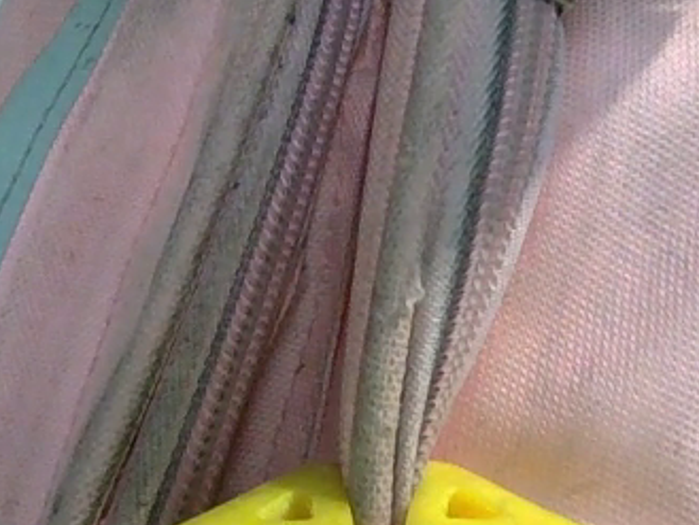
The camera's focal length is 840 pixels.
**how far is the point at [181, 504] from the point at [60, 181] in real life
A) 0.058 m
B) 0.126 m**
A

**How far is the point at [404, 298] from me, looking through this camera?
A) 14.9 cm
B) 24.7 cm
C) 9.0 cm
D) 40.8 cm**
C

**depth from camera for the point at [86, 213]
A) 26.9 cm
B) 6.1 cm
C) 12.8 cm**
C

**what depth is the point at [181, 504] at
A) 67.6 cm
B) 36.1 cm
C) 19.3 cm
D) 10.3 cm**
D

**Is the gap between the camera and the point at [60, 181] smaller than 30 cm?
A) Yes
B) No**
A

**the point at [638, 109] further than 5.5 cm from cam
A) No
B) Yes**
B

